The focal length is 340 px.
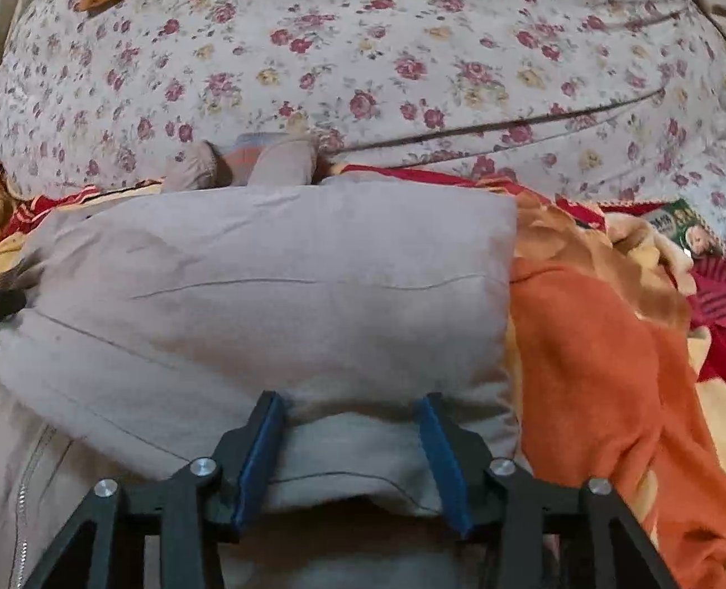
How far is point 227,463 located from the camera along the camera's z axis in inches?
2.96

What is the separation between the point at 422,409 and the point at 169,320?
0.367 feet

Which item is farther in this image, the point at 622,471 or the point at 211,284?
the point at 211,284

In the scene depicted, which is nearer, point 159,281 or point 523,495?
point 523,495

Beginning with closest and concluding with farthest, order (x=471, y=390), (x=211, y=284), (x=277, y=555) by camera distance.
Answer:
(x=277, y=555) → (x=471, y=390) → (x=211, y=284)

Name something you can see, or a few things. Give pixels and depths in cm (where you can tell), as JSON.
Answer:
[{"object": "jacket", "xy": [263, 290], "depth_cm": 13.6}, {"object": "printed packet", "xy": [689, 231]}]

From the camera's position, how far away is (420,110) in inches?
11.14

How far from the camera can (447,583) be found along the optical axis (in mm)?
80

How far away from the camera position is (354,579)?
0.08 m

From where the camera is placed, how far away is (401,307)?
125 millimetres

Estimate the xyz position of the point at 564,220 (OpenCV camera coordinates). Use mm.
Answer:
(141, -53, 205)

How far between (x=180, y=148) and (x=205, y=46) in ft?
0.43

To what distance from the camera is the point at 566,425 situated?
0.380ft

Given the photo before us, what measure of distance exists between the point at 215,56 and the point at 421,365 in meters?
0.39

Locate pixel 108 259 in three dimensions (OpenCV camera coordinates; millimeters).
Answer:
(-159, -25, 171)

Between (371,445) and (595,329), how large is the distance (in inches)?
4.41

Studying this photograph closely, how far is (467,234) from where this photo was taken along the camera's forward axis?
147 millimetres

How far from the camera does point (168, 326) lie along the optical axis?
0.433ft
